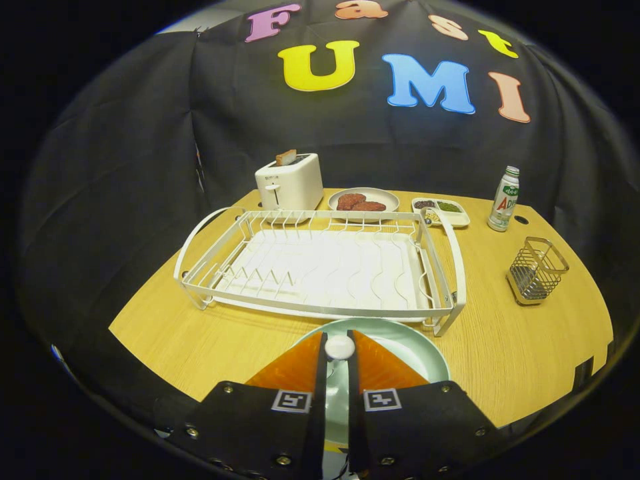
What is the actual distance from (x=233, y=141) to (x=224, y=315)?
880 mm

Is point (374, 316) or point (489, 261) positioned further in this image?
point (489, 261)

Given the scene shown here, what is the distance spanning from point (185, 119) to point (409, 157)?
1.062 m

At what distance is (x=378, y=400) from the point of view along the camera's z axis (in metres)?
0.059

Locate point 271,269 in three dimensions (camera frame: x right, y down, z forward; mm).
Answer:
(-91, 62, 396)

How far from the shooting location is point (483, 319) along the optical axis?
246mm

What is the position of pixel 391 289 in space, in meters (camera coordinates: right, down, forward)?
(0.120, 0.096, 0.349)

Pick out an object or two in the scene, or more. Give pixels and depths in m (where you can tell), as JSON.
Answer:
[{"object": "bottle", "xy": [504, 198], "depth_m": 0.412}, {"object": "table", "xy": [201, 339], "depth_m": 0.288}, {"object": "white spoon", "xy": [340, 346]}, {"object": "plate", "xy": [421, 350], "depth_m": 0.214}]

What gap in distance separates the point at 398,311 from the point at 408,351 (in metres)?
0.065

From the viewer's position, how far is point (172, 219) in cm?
85.3

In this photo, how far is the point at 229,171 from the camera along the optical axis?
37.49 inches

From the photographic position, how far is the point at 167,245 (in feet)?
2.760

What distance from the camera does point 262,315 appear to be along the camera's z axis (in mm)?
336

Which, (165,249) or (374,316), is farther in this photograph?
(165,249)

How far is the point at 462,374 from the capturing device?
17.5 centimetres

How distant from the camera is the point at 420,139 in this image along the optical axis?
2.331 ft

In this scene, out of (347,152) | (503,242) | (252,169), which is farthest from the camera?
(252,169)

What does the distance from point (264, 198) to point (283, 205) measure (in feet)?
0.189
